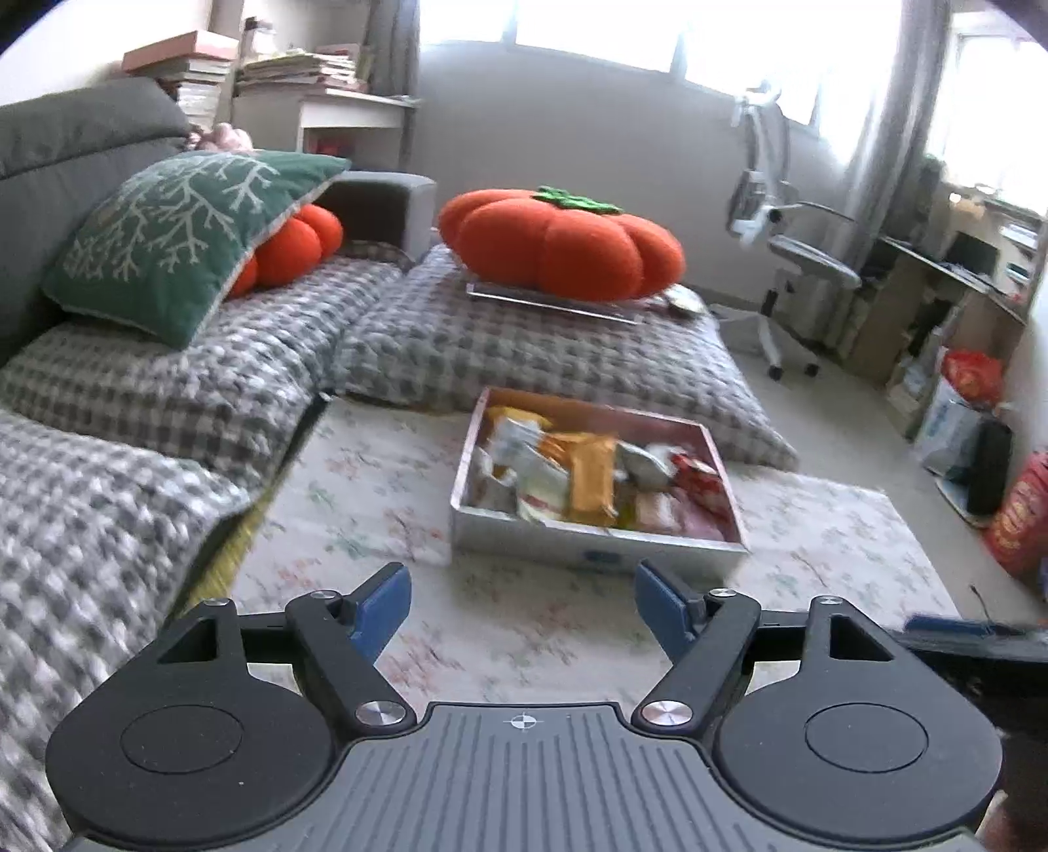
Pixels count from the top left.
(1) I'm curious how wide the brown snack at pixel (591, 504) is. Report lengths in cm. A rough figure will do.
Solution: about 4 cm
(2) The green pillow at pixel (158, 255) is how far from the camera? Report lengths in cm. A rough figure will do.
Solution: about 42 cm
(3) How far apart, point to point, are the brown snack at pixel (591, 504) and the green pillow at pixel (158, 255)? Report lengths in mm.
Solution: about 564 mm
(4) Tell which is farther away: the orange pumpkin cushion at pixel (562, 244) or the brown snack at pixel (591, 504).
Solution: the orange pumpkin cushion
